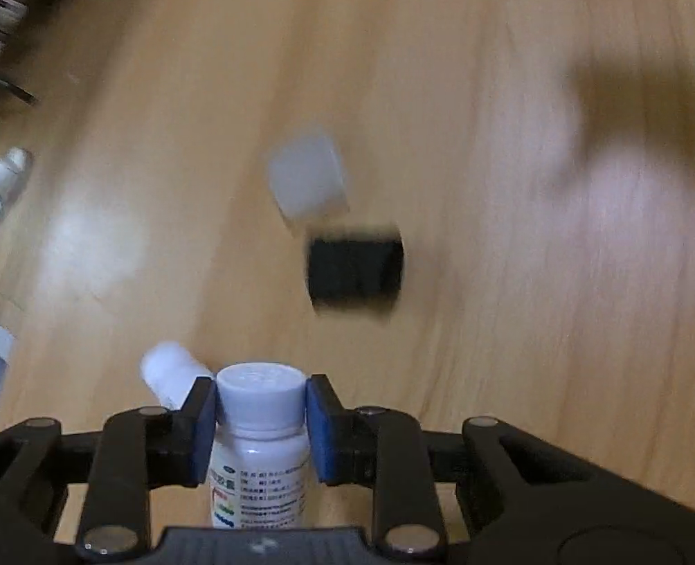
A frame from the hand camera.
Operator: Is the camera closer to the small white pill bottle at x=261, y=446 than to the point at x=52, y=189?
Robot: yes
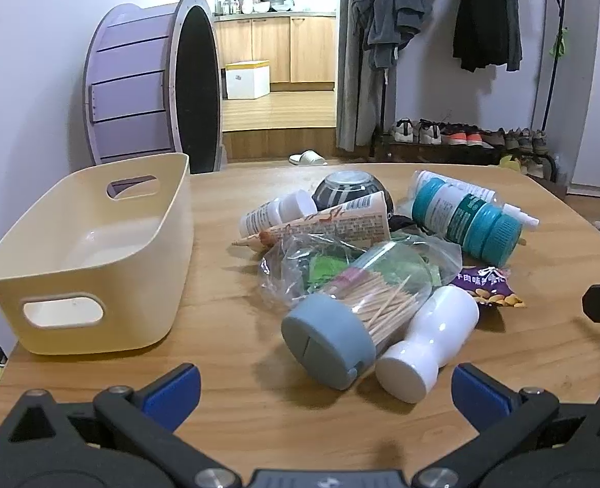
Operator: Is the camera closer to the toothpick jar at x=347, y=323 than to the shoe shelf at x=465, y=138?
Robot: yes
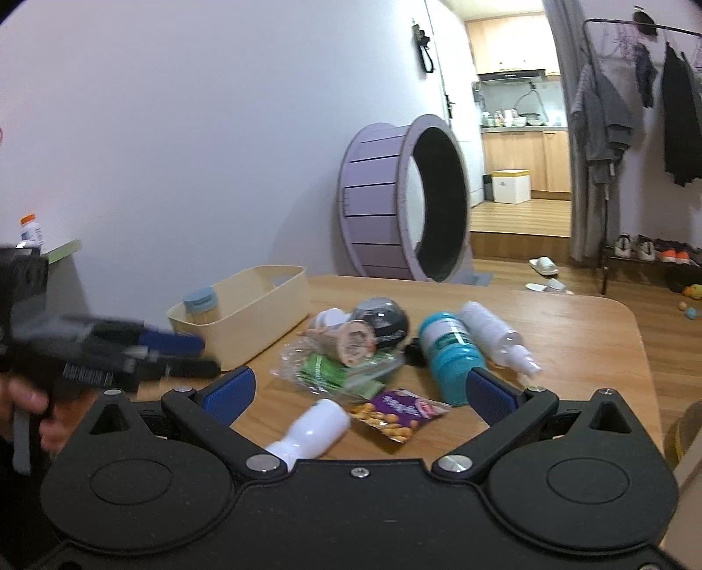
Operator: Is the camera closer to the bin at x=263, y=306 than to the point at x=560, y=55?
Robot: yes
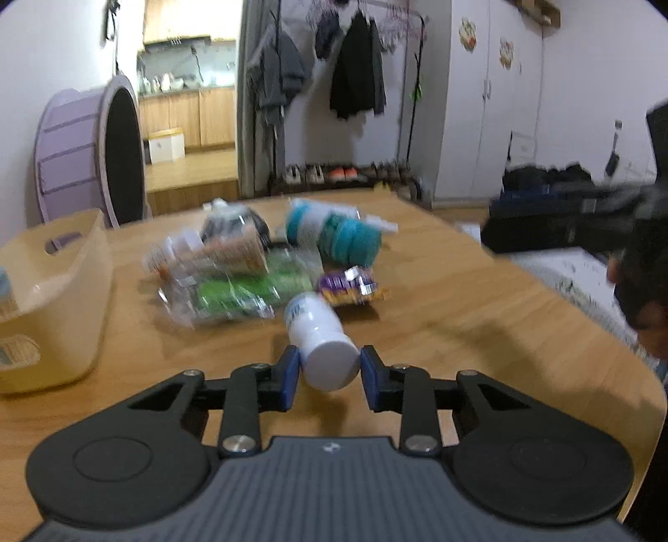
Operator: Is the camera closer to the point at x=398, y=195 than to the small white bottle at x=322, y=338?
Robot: no
